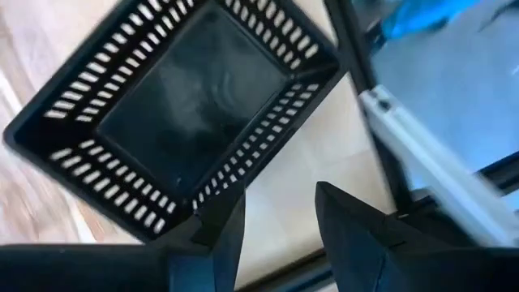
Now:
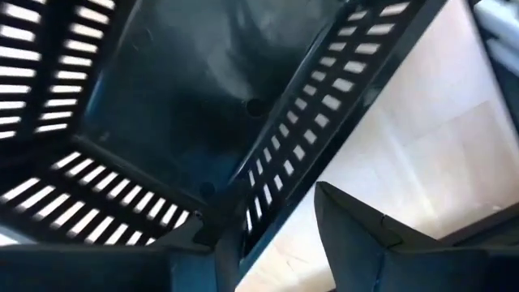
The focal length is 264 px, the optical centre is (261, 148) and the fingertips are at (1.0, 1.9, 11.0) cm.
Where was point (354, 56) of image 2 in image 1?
[291, 107]
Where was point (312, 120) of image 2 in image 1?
[257, 147]
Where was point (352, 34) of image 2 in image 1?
[292, 96]
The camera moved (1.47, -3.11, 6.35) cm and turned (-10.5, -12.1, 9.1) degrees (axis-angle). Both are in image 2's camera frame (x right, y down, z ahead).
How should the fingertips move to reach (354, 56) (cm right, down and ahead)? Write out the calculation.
In image 1: (291, 107)
Lens distortion: small, but there's too little parallax to triangulate reliably
Depth ≈ 9.4 cm
Right of the camera = (x - centre x) · depth / focal length = (354 - 261) · 9.4 / 264 = 3.3 cm
Down from the camera = (y - centre y) · depth / focal length = (56 - 148) · 9.4 / 264 = -3.3 cm
Offset = (right, down, depth) - fingertips = (3.3, -3.3, 9.4) - (1.0, 1.9, 11.0) = (2.3, -5.2, -1.6) cm
Between the fingers? no
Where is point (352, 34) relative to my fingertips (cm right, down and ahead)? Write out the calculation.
In image 1: (292, 96)
Lens distortion: small
Without the rotation = (292, 96) rotated by (10.5, 12.1, -9.1) degrees = (341, 30)
Shift in x = 341 - 352 = -11 px
Pixels from centre = 341 - 261 = 80 px
Depth = (focal length · move right - pixels from centre · move ahead) / shift = (264 · 1.47 - 80 · 6.35) / (-11) = (388.08 - 508) / (-11) = -119.92 / (-11) = 10.9 cm
Right of the camera = (x - centre x) · depth / focal length = (352 - 261) · 10.9 / 264 = 3.8 cm
Down from the camera = (y - centre y) · depth / focal length = (34 - 148) · 10.9 / 264 = -4.7 cm
Offset = (right, down, depth) - fingertips = (3.8, -4.7, 10.9) - (1.0, 1.9, 11.0) = (2.8, -6.6, -0.1) cm
Between the fingers? no
